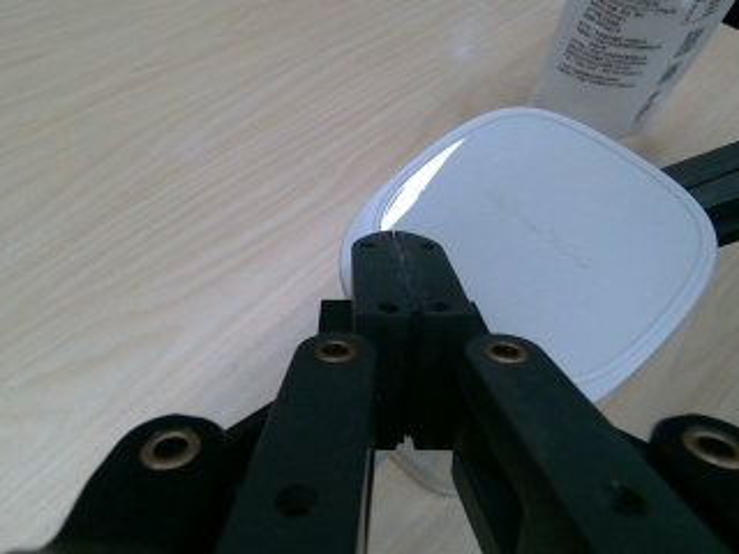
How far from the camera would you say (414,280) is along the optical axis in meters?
0.092

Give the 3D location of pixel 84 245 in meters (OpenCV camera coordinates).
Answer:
(-0.147, -0.016, 0.255)

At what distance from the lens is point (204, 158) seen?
29.7 cm

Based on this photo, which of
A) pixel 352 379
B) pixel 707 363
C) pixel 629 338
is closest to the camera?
pixel 352 379

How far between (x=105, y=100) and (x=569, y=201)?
30.9 centimetres

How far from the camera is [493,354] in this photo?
0.075 m

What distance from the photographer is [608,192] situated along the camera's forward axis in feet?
0.410

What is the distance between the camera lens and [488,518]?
2.74 inches

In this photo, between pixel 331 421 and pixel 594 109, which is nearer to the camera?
pixel 331 421

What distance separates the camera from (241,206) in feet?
0.912

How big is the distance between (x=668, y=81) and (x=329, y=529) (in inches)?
12.72

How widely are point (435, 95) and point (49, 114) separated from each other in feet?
0.819

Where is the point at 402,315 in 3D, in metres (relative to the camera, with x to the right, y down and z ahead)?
(0.005, 0.006, 0.082)

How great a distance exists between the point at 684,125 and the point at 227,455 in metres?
0.398

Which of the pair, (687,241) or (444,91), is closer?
(687,241)

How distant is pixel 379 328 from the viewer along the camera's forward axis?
0.083 meters

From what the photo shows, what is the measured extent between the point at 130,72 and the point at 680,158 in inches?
14.67

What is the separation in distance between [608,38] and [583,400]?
0.251 meters

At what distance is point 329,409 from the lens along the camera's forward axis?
0.064 m

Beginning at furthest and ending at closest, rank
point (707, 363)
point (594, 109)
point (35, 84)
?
point (35, 84)
point (594, 109)
point (707, 363)

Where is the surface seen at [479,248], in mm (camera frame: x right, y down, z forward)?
(25, -7, 114)

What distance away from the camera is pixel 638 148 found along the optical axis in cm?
33.4

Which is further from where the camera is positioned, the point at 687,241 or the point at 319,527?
the point at 687,241
